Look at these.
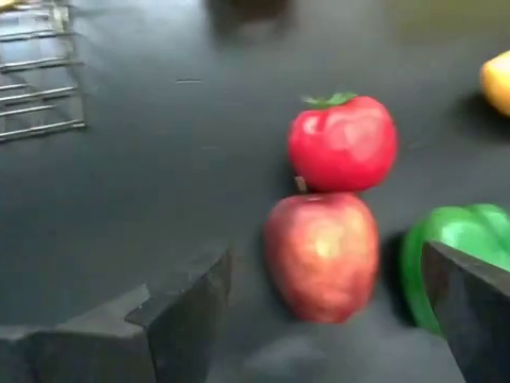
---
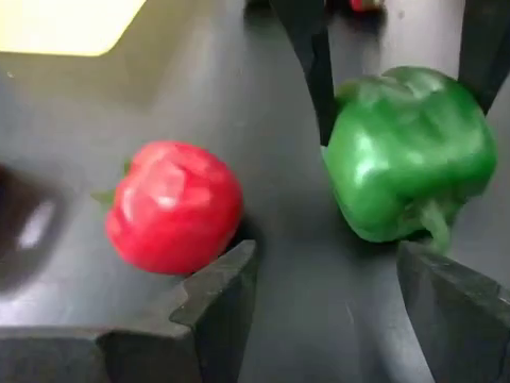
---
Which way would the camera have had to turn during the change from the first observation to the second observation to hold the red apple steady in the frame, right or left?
left
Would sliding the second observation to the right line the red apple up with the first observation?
yes
